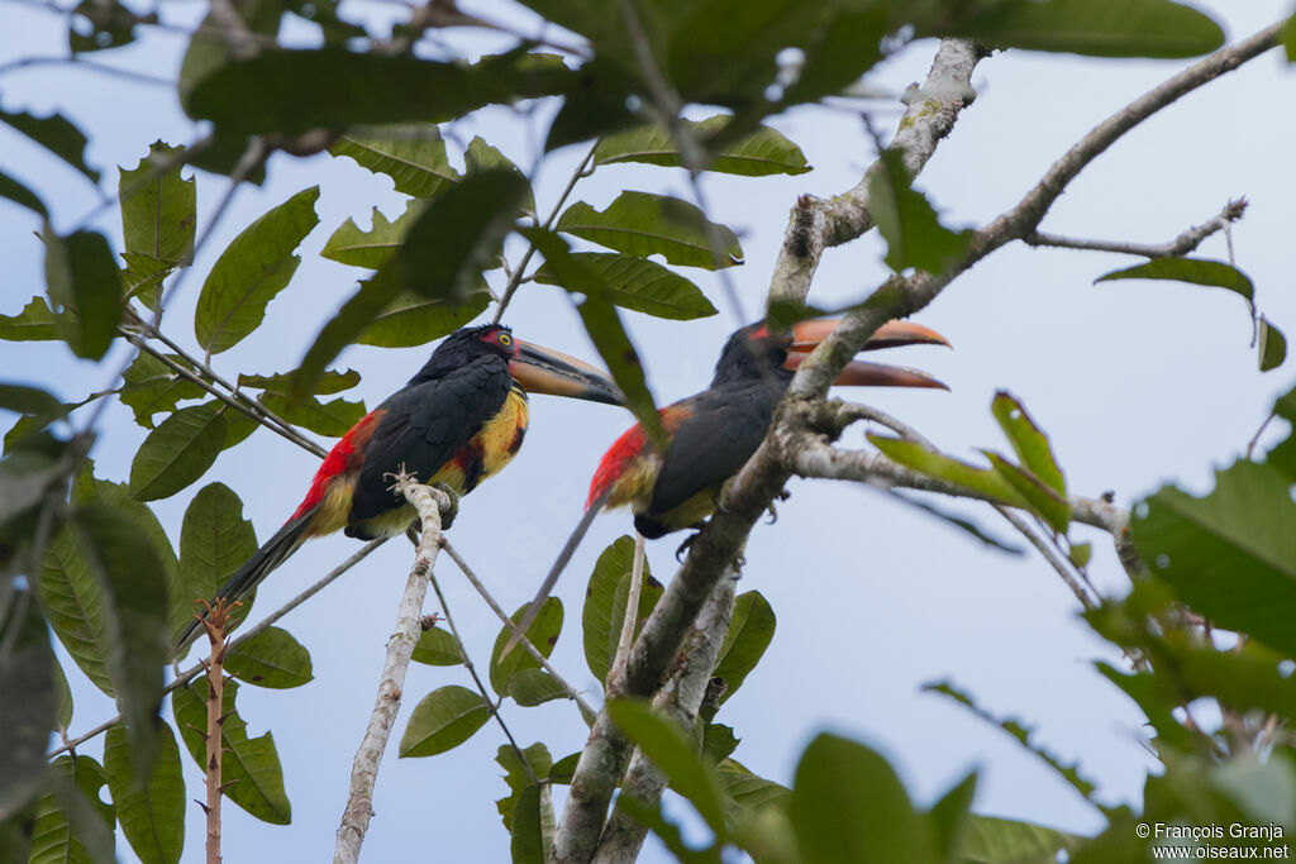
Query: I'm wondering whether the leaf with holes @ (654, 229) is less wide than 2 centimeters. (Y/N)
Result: N
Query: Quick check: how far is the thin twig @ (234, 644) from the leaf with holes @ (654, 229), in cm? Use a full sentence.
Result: A straight line from the thin twig @ (234, 644) to the leaf with holes @ (654, 229) would be 36.9 centimeters long.
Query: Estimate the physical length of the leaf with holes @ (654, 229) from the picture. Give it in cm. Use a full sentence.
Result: The estimated length of the leaf with holes @ (654, 229) is 11.5 centimeters.
